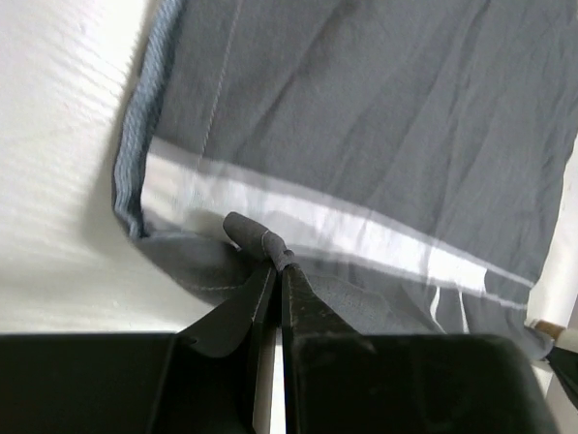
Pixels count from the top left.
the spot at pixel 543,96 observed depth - 39 cm
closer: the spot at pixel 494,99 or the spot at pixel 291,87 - The spot at pixel 291,87
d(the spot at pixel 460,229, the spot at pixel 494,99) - 12 cm
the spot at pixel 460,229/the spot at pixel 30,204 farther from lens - The spot at pixel 460,229
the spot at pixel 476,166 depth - 33 cm
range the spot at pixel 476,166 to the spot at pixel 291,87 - 21 cm
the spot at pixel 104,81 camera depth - 14 cm
